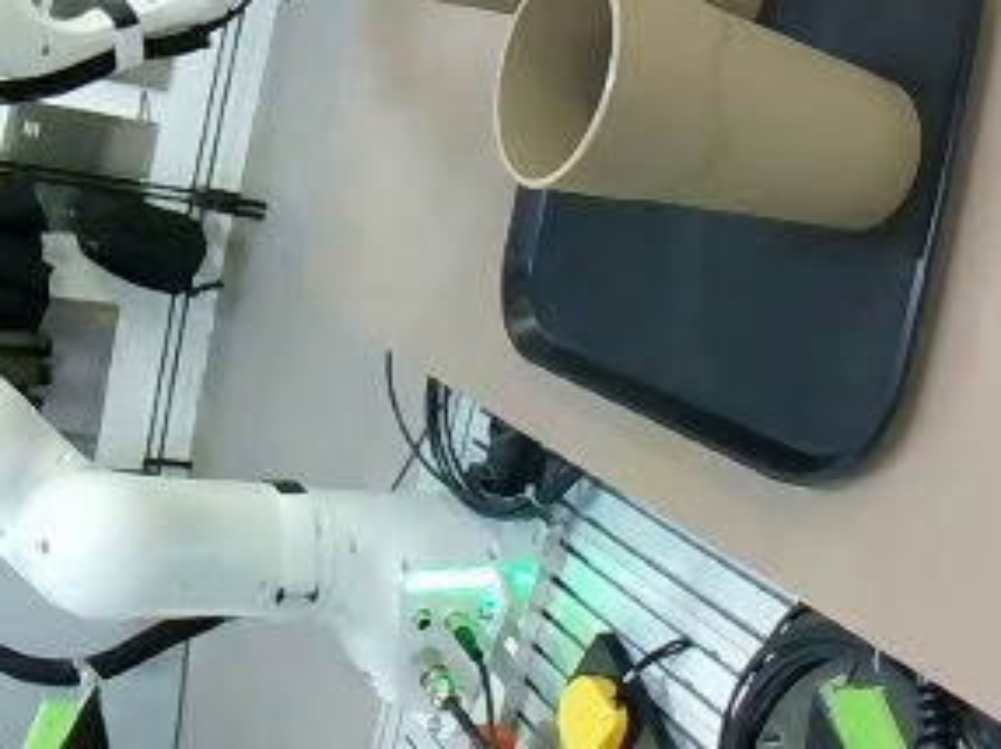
How far from the camera would you say the tan tumbler seen at (642, 92) is?
A. 41.3cm B. 20.3cm
A.
Can you tell whether the tan tumbler seen at (642, 92) is broader than 5cm?
A. Yes B. No
A.
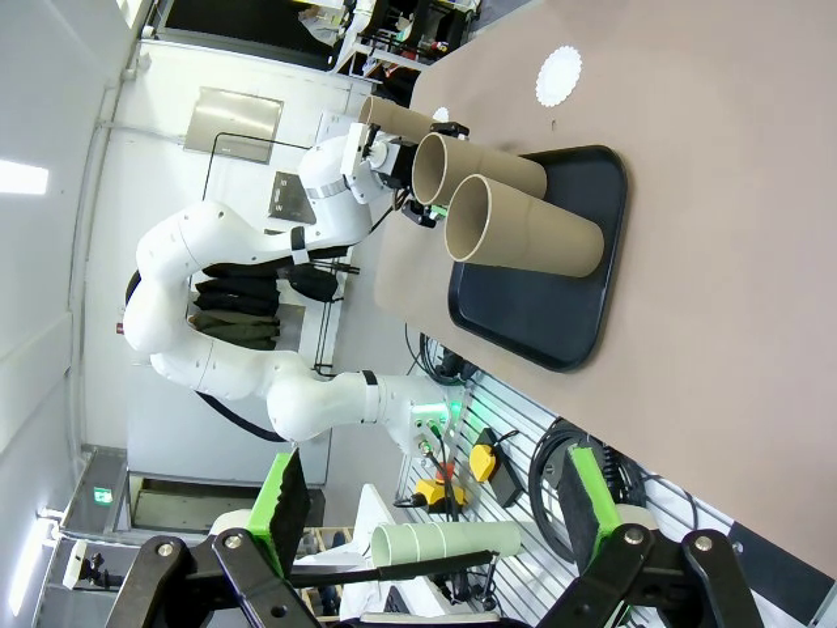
How far from the camera would you say the tan tumbler seen at (498, 225) is?
A. 64.2cm B. 41.4cm
B.
